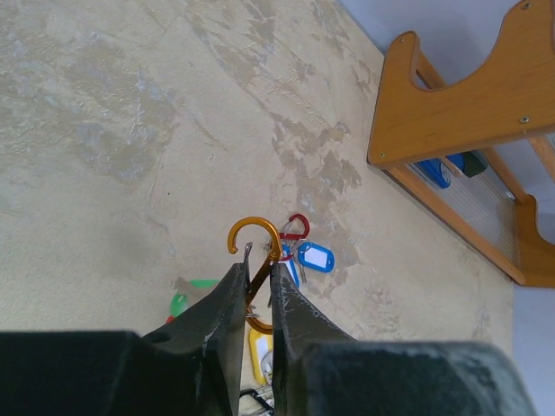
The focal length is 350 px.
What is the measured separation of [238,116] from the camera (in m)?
0.288

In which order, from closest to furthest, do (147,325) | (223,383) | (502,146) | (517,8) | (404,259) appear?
(223,383)
(147,325)
(517,8)
(404,259)
(502,146)

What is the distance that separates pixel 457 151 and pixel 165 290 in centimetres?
27.9

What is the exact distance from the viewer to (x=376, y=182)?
0.405 m

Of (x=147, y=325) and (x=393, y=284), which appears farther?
(x=393, y=284)

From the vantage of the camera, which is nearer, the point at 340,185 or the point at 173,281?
the point at 173,281

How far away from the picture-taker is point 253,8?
0.312m

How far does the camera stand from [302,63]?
346 millimetres

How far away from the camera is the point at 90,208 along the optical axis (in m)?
0.208

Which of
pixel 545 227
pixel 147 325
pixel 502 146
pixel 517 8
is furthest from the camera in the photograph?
pixel 545 227

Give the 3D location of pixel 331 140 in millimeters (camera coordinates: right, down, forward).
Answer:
(55, -69, 361)

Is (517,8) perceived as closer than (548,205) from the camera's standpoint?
Yes

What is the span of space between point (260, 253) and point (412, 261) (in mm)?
240

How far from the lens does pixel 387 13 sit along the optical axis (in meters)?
0.431

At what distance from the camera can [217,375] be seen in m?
0.067

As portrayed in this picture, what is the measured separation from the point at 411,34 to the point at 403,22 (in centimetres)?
2.1

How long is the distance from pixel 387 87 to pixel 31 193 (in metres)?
0.377

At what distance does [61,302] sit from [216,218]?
111 mm

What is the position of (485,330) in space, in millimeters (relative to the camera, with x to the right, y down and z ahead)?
(340, 200, 562)

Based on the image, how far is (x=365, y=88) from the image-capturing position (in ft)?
1.353

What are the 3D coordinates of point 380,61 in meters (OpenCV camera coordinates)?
(0.131, -0.186, 0.442)

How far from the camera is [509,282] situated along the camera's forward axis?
2.154 feet

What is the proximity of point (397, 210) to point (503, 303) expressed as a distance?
370 mm
